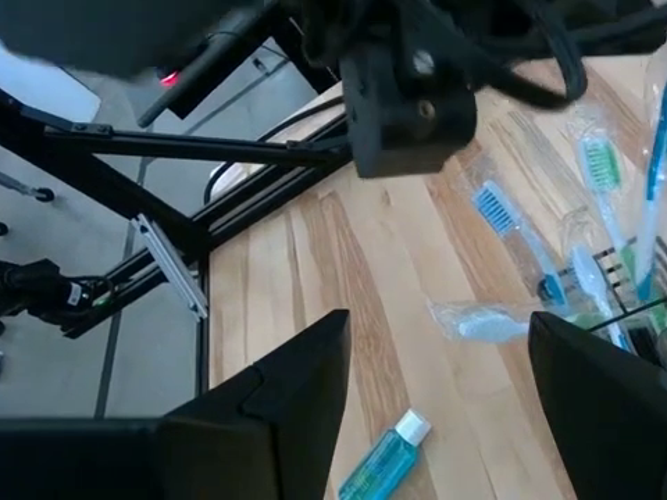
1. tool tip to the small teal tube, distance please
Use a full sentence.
Distance from the claw tips to the small teal tube is estimated at 11.3 inches.
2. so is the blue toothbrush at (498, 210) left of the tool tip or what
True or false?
false
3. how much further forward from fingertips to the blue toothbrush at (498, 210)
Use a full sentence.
The blue toothbrush at (498, 210) lies ahead of the gripper tips, along the gripper axis, by 5.5 inches.
